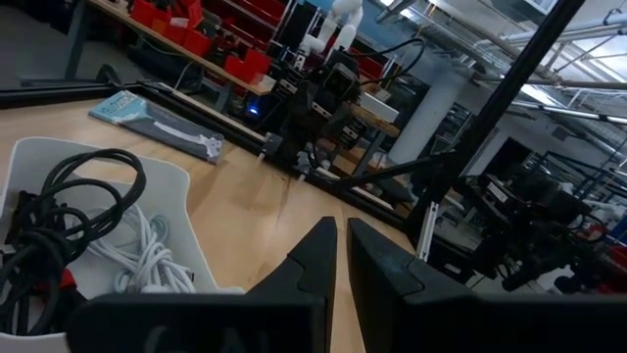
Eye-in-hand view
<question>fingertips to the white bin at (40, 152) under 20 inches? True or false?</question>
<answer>True</answer>
